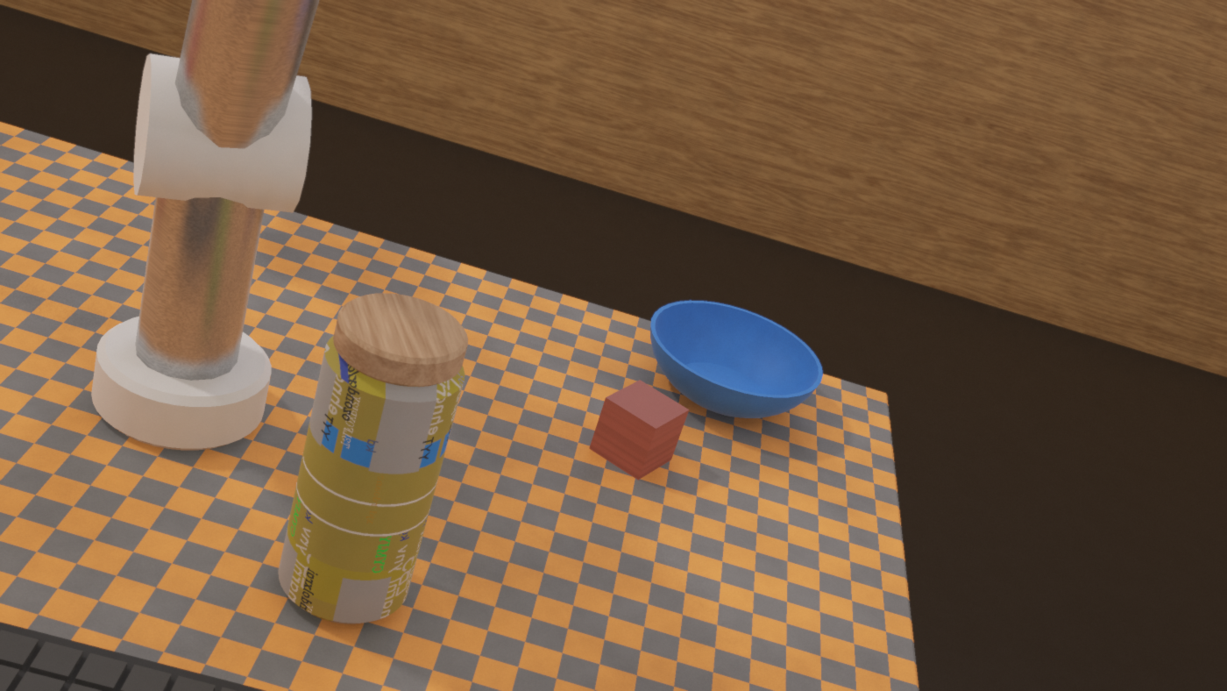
At what distance from the camera does the block @ <638, 429> appear? I need it in centimeters.
86.4 cm

At what distance from the camera does the bowl @ <733, 359> appear? I need it in centimeters.
102.6 cm

At what distance from the camera does the jar @ <372, 457> appear? I need it in centimeters.
64.2 cm

